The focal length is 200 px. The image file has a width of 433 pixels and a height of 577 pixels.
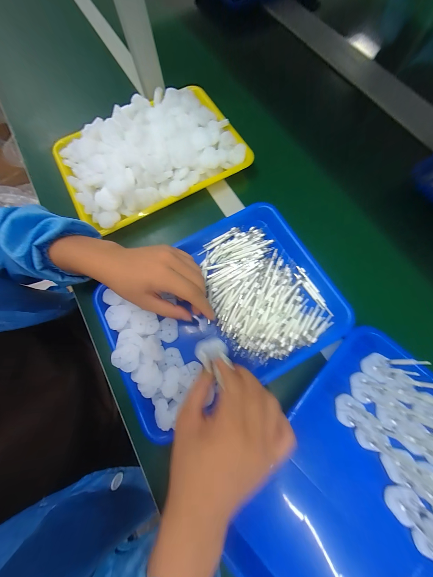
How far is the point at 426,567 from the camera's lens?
0.741 feet

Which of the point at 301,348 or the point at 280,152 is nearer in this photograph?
the point at 301,348

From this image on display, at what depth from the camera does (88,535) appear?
0.731 ft

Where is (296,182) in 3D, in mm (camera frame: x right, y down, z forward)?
(429, -564, 1053)

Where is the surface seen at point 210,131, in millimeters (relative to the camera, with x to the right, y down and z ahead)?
(-11, -287, 360)

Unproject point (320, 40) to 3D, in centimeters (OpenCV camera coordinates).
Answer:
(33.0, -78.8, 62.7)

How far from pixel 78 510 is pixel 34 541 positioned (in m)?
0.055

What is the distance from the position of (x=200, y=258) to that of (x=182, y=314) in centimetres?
12.1

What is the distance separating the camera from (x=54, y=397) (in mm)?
265

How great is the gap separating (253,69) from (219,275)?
0.662 meters

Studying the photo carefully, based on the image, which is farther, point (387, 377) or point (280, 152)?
point (280, 152)

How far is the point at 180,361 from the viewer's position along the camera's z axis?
29.1 cm

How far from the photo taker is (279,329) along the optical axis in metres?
0.289

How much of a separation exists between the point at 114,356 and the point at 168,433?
0.400 feet

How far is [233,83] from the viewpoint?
59.5 cm

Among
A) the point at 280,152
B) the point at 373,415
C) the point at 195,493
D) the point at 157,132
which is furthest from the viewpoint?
the point at 280,152

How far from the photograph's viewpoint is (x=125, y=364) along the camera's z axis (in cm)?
26.9

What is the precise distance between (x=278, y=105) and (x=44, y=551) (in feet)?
3.784

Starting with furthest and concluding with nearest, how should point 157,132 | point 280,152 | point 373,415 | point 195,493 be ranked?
point 280,152 > point 157,132 > point 373,415 > point 195,493

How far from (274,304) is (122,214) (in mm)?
302

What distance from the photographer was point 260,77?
605 millimetres

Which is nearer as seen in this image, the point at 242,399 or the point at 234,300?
the point at 242,399

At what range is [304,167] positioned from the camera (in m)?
1.018
